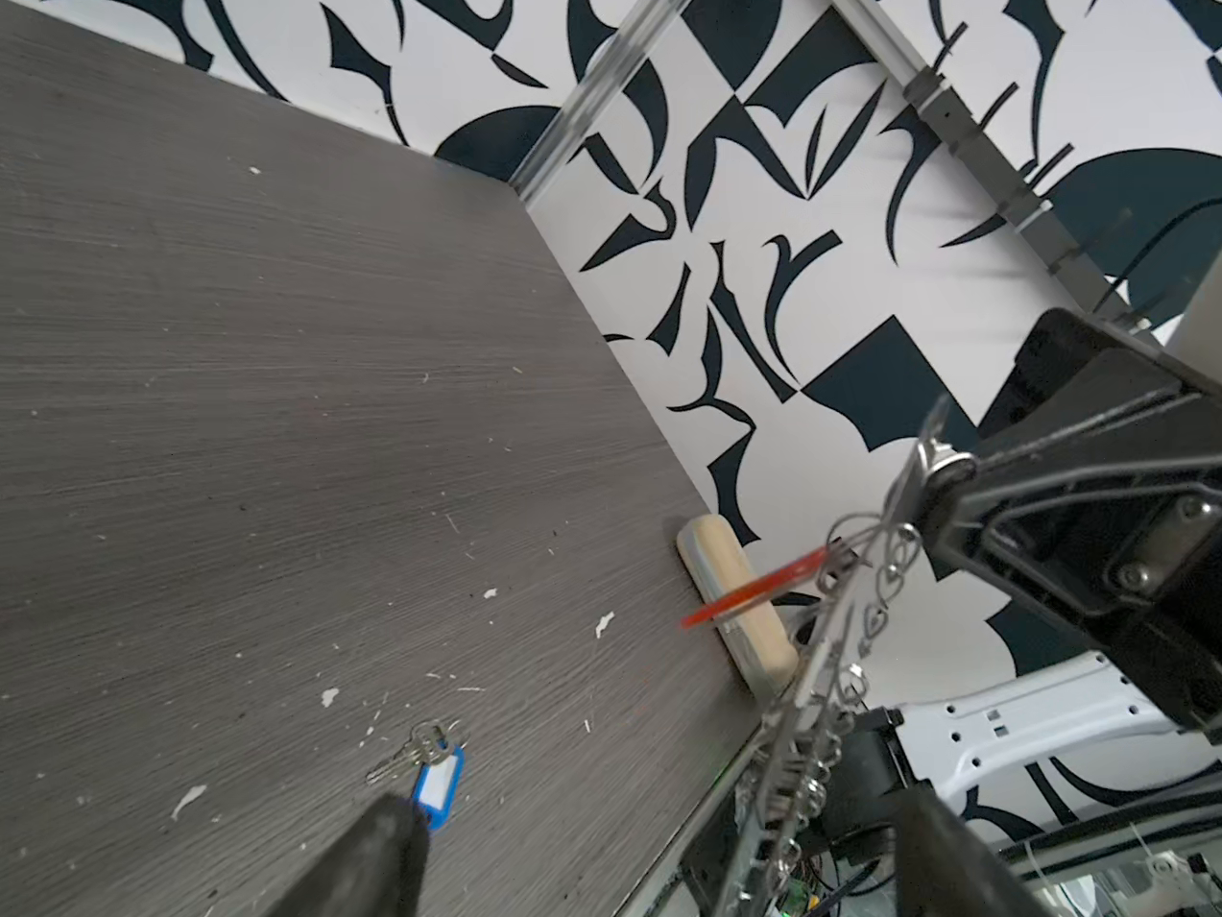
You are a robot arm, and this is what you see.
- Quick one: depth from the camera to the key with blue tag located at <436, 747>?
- 37.7 cm.
